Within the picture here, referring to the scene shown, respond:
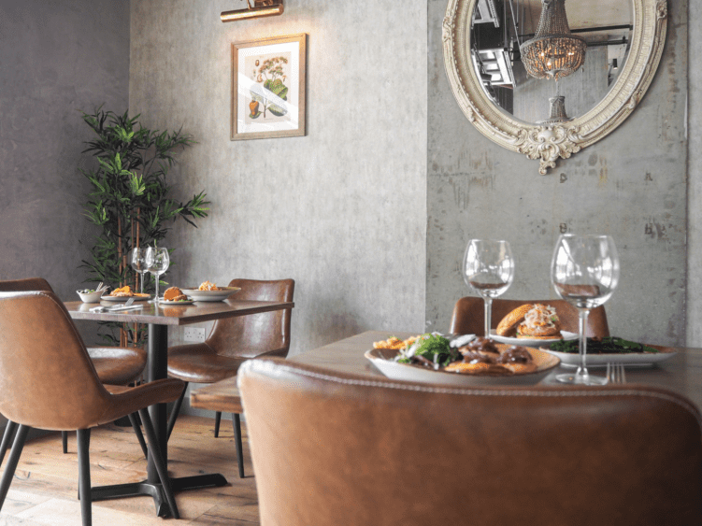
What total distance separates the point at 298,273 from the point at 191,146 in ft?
3.58

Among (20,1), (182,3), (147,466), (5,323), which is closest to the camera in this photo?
(5,323)

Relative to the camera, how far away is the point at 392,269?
10.5ft

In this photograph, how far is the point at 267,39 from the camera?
3.47 meters

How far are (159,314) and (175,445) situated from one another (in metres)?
1.35

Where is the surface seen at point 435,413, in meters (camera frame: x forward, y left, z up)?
(0.49, -0.07, -0.13)

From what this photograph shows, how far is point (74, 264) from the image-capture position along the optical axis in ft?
11.4

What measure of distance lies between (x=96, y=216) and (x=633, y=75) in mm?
2965

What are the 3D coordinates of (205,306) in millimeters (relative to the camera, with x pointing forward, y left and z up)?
(2308, 583, -176)

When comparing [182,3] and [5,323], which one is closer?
[5,323]

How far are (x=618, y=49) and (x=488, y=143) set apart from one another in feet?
2.37

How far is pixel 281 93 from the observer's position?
3455mm

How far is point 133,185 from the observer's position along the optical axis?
10.9 ft

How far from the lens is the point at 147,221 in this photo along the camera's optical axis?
11.6 feet

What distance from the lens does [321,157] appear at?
3.37 m

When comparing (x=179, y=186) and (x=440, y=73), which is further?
(x=179, y=186)

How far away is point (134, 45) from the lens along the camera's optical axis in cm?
382

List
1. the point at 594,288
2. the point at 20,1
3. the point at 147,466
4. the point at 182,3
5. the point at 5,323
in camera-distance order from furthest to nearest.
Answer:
the point at 182,3, the point at 20,1, the point at 147,466, the point at 5,323, the point at 594,288

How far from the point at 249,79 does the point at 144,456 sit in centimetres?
222

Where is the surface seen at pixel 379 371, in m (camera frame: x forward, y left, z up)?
(1.08, -0.05, -0.20)

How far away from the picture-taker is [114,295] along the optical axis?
2462 mm

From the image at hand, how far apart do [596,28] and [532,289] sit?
1.28 meters
